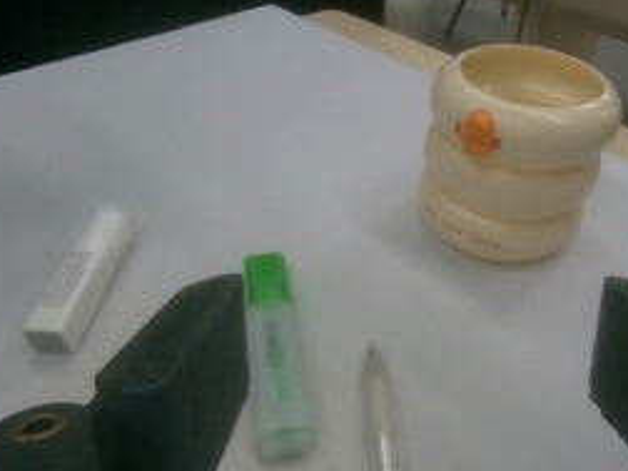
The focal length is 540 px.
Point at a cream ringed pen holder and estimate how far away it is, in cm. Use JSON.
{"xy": [522, 148], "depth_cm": 26.6}
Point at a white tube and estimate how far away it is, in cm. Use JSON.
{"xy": [78, 277], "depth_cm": 27.1}
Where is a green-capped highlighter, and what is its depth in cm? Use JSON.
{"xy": [280, 347], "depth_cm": 25.4}
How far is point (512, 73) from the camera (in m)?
0.324
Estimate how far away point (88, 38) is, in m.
0.767
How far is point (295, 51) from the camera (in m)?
0.538
